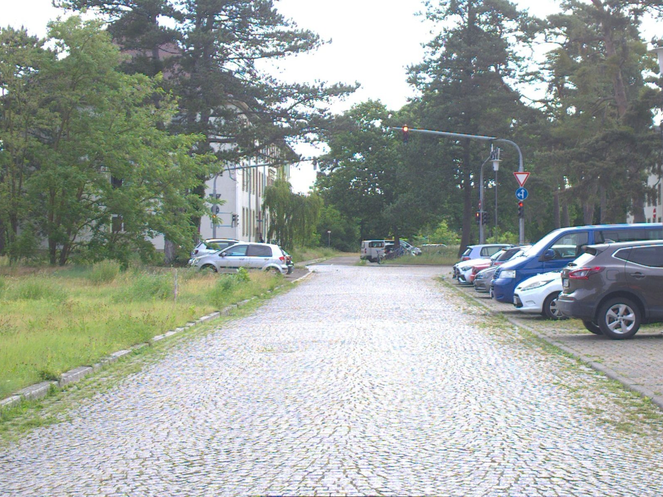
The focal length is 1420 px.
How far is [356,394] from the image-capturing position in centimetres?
1432

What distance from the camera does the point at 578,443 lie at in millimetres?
10865

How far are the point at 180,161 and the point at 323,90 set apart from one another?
20.5m

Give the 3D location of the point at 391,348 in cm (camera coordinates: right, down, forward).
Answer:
(88, 146, 2074)

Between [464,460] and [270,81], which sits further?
[270,81]

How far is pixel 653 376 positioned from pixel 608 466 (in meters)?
7.51

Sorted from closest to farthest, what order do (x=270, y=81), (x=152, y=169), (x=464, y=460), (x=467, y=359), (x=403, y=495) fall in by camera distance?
(x=403, y=495), (x=464, y=460), (x=467, y=359), (x=152, y=169), (x=270, y=81)

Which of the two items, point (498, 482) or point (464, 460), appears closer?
point (498, 482)

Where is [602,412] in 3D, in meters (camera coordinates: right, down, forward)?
(2.55, 1.53, 13.35)

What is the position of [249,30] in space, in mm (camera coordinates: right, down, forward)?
(-4479, -11756, 77116)

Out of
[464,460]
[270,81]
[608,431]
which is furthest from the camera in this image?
[270,81]

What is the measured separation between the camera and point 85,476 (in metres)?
9.83

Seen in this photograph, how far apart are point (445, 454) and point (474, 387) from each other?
500 centimetres

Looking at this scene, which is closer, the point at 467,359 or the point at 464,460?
the point at 464,460

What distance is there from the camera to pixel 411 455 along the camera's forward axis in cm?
1008

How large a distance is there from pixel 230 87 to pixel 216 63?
9.17 feet

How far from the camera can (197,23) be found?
3123 inches

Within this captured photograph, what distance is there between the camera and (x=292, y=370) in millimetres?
17207

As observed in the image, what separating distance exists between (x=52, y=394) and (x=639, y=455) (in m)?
6.45

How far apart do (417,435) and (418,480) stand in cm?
209

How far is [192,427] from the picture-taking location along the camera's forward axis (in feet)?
39.9

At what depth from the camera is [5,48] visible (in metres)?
52.4

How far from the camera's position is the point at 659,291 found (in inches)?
888
